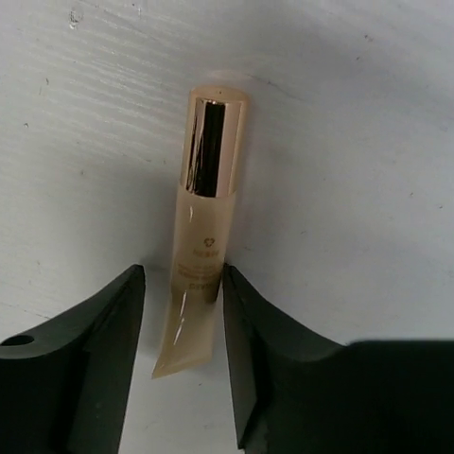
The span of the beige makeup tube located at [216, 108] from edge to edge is 0.7 inches.
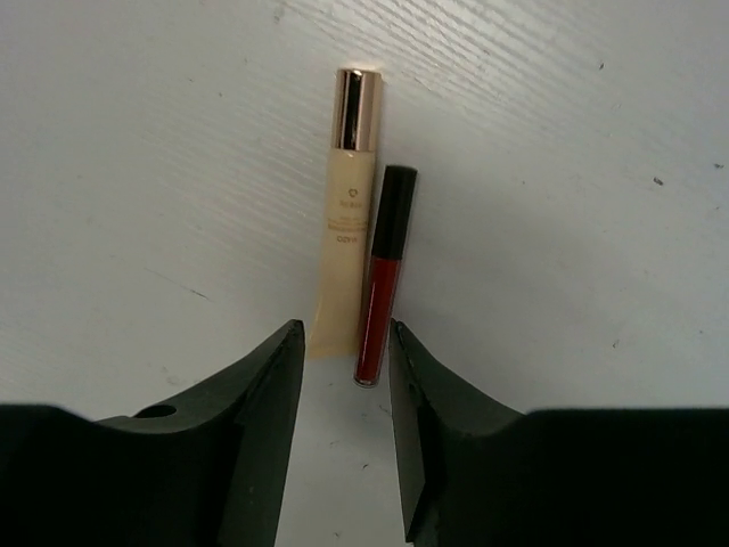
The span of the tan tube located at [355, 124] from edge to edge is 0.7 inches.
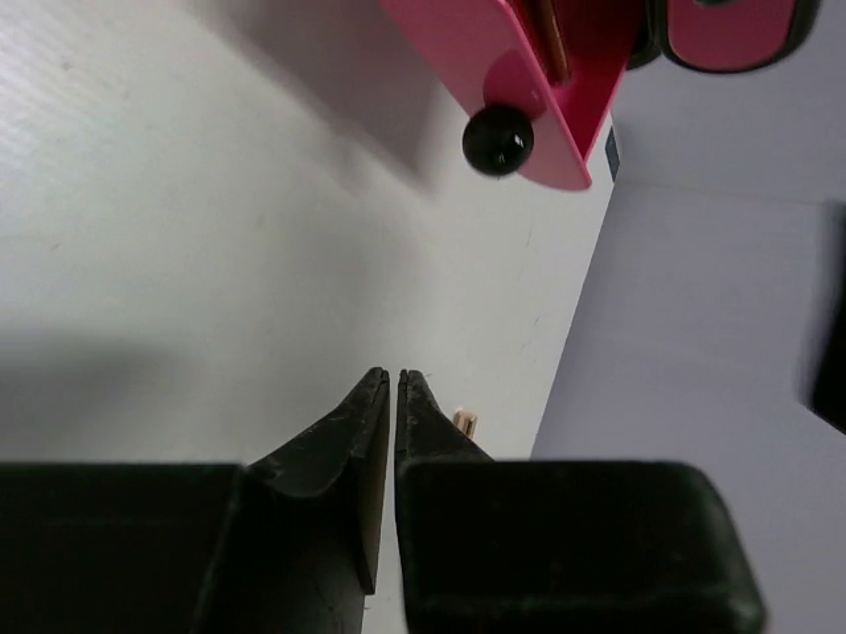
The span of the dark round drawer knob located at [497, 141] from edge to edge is 1.1 inches.
